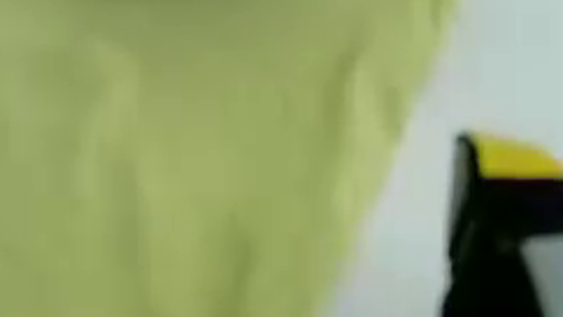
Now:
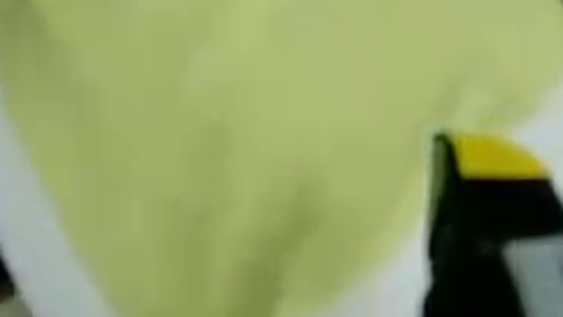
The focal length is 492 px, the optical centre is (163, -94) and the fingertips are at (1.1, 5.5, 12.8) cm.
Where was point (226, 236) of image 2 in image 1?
[180, 299]
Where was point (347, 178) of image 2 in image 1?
[267, 215]
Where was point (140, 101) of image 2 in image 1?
[44, 208]
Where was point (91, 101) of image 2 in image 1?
[0, 224]
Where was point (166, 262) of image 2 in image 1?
out of view
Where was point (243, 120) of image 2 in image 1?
[146, 193]
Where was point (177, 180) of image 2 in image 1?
[105, 267]
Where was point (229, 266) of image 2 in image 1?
out of view
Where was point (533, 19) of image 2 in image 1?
[392, 0]
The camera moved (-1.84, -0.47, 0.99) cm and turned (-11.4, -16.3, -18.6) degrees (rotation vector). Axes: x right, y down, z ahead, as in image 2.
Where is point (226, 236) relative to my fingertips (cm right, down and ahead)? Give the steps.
Match in image 1: (180, 299)
Lens distortion: too large to triangulate
Estimated depth: about 14.4 cm
Right of the camera: about 2.2 cm
Down from the camera: about 11.6 cm
From the fingertips = (right, down, depth) - fingertips = (2.2, 11.6, 14.4) - (1.1, 5.5, 12.8) = (1.1, 6.1, 1.6) cm
Would closing now pinch that exact spot? no
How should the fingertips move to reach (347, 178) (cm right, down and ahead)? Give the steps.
Match in image 1: (267, 215)
Lens distortion: too large to triangulate
Estimated depth: about 15.0 cm
Right of the camera: about 6.7 cm
Down from the camera: about 9.9 cm
From the fingertips = (right, down, depth) - fingertips = (6.7, 9.9, 15.0) - (1.1, 5.5, 12.8) = (5.6, 4.4, 2.2) cm
Would closing now pinch that exact spot? no
